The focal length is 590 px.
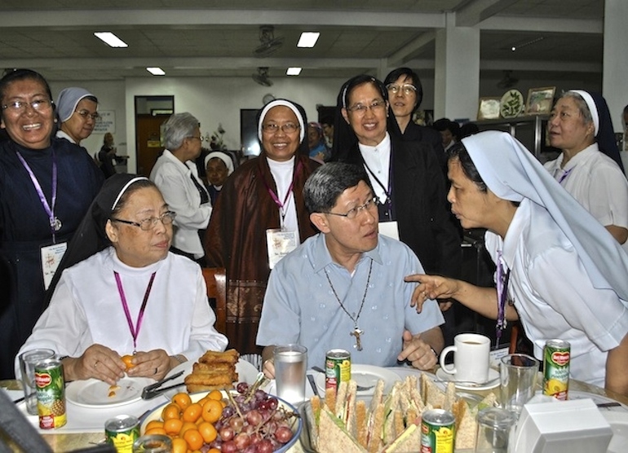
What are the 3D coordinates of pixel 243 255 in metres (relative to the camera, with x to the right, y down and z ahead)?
(-0.42, 0.17, 3.51)

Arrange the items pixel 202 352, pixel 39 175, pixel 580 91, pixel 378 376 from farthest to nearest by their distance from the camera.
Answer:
pixel 580 91 > pixel 39 175 > pixel 202 352 > pixel 378 376

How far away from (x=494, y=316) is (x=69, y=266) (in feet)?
5.94

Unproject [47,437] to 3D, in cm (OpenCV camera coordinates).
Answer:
(-71, 57, 157)

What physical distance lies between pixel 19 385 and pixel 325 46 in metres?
12.2

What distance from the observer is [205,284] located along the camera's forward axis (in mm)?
2488

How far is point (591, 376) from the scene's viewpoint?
215 centimetres

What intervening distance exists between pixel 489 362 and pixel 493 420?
62 centimetres

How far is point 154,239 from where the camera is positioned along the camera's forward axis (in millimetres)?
2314

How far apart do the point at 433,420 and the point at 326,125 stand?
332 inches

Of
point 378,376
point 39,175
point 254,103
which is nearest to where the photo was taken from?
point 378,376

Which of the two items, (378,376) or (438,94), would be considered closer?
(378,376)

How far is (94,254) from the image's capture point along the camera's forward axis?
7.99ft

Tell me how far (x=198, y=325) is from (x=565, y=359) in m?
1.40

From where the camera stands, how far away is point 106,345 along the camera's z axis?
233 cm

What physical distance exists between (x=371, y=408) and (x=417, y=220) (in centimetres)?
193

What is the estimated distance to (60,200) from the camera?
10.3 ft

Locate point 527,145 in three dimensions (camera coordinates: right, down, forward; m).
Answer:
(2.81, -1.07, 7.71)

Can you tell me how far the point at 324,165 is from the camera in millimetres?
2445

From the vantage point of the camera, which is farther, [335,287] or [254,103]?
[254,103]

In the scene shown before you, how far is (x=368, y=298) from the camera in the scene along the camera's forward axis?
96.5 inches

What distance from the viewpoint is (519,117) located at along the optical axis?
689 cm

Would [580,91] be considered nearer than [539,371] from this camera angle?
No
